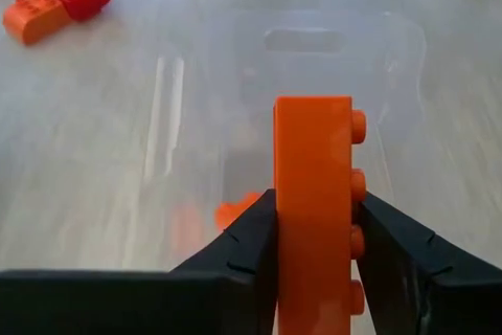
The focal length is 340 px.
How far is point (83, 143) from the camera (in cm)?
24.9
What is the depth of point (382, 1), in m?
0.36
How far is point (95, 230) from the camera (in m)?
0.21
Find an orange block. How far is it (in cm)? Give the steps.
Location: (37, 16)
Edge pixels: (8, 30), (61, 2)
Size in the image = sqrt((61 - 8)**2 + (30 - 2)**2) = 60 px
Real size ~ 5.3 cm
Depth = focal length * real size / size in the image = 340 * 5.3 / 60 = 30.0 cm
